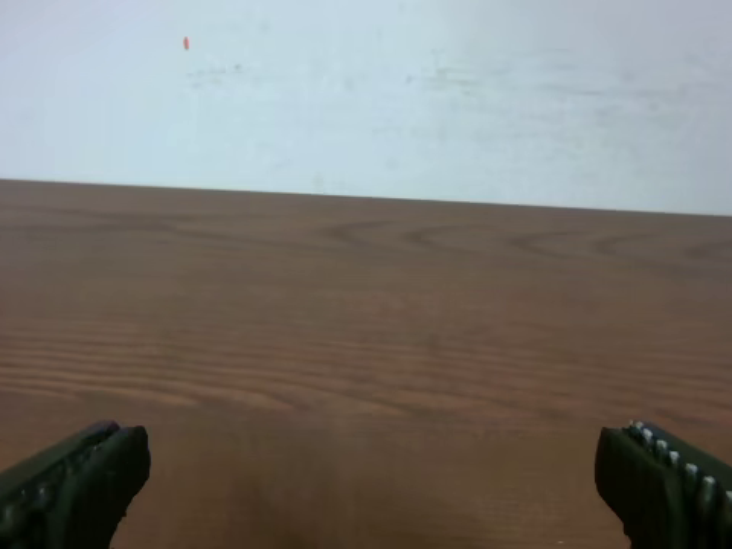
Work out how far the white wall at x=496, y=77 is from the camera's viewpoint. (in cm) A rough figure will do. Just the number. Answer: 54
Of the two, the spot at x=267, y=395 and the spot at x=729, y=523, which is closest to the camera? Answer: spot at x=729, y=523
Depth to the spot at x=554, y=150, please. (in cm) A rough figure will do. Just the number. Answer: 58
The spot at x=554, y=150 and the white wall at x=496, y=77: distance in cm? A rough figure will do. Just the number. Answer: 11
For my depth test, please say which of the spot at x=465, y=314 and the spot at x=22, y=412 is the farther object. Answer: spot at x=465, y=314
